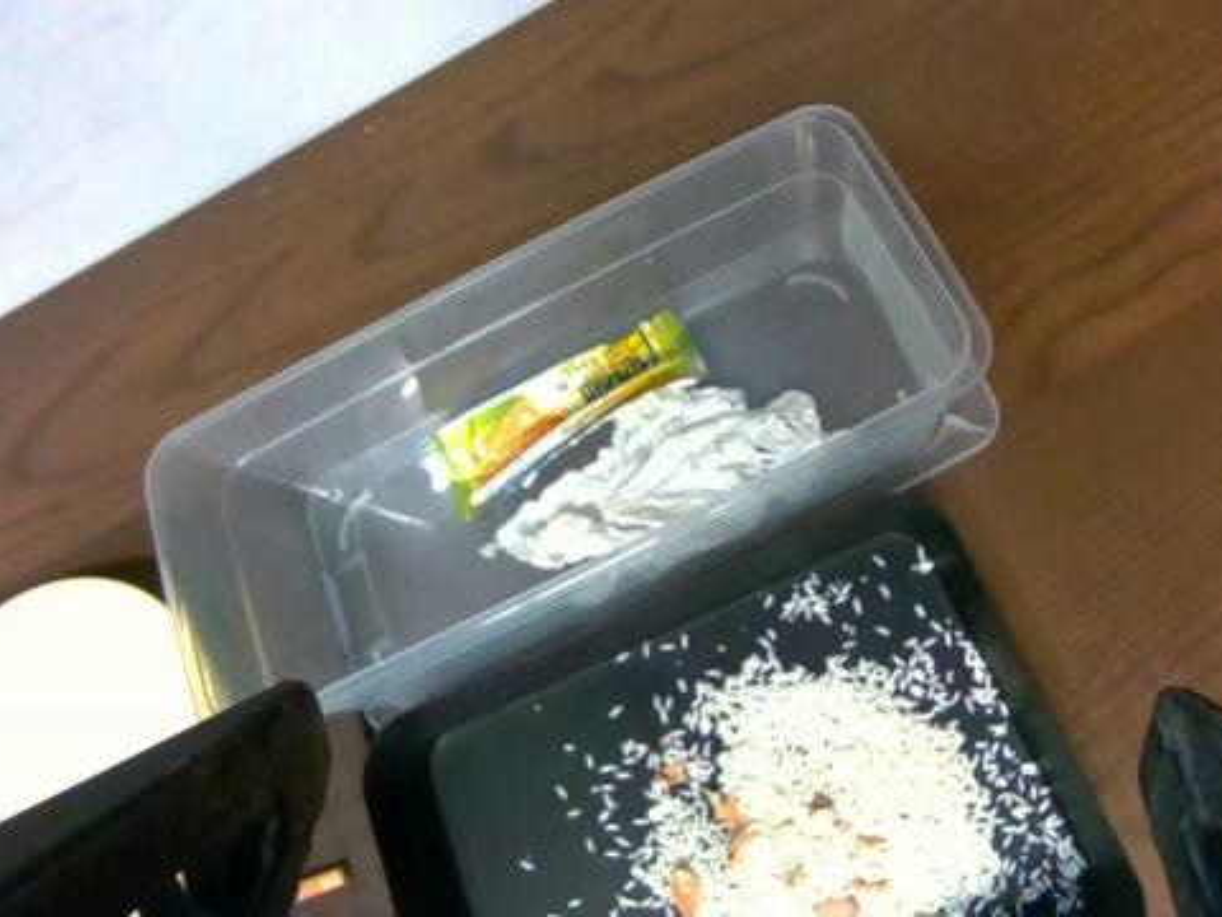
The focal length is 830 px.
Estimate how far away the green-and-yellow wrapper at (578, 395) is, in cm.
39.8
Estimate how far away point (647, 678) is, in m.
0.374
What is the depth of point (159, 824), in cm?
6.9
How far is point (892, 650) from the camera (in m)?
0.357
